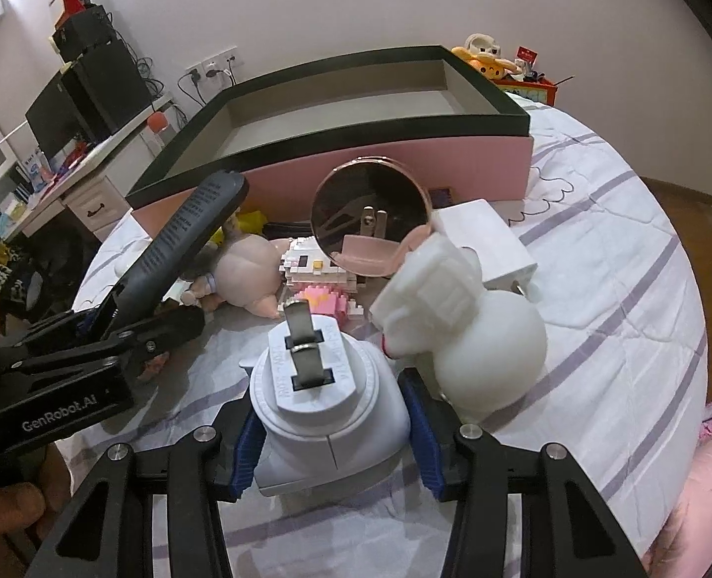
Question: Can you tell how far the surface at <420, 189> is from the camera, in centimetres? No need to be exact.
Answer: 10 centimetres

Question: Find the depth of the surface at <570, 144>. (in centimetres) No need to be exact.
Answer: 20 centimetres

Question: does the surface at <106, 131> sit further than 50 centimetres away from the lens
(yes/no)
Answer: yes

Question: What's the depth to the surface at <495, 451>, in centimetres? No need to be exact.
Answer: 7 centimetres

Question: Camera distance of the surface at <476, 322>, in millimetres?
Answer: 94 millimetres

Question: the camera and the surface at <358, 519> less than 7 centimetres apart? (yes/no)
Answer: no

